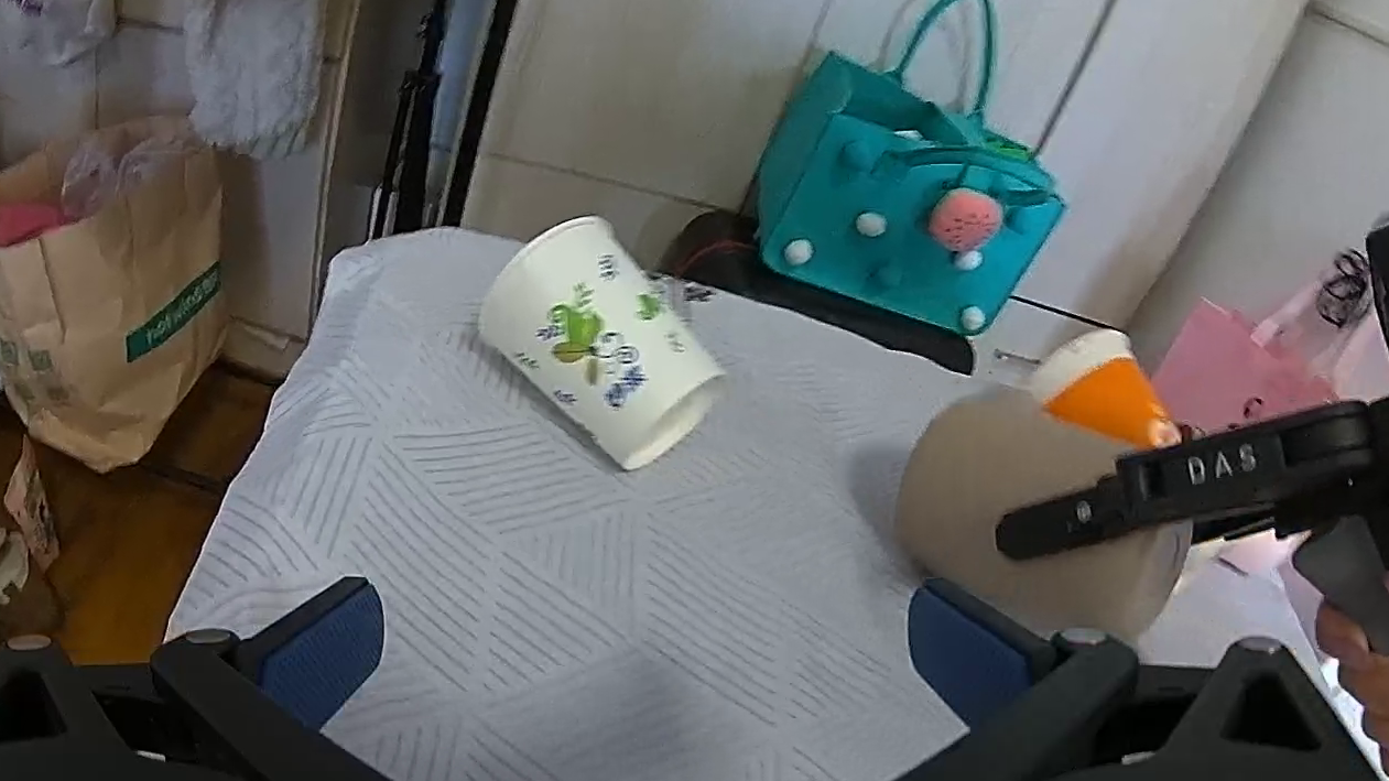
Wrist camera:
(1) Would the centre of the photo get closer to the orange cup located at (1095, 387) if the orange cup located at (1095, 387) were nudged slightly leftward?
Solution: yes
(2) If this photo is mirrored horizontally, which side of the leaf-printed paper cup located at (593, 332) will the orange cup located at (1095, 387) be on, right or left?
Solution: left
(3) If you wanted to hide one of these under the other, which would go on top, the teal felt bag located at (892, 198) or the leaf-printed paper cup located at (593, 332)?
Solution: the teal felt bag
